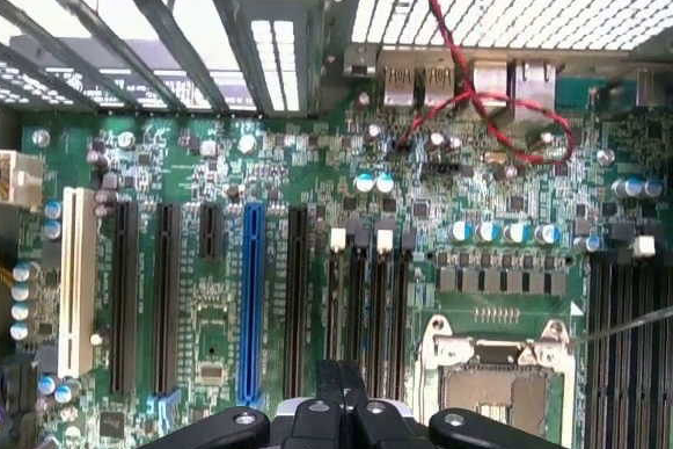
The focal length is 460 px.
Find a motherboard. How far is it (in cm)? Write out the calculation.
Pixel: (207, 255)
Edges: (14, 295), (591, 262)
Size in the image = √((591 - 14)² + (295 - 262)²) = 578 px
Physical size ≈ 27.3 cm
Distance from the camera = focal length × physical size / size in the image = 460 × 27.3 / 578 = 21.7 cm
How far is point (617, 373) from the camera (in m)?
0.21
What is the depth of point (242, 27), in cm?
12.6
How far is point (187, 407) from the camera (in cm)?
22.0
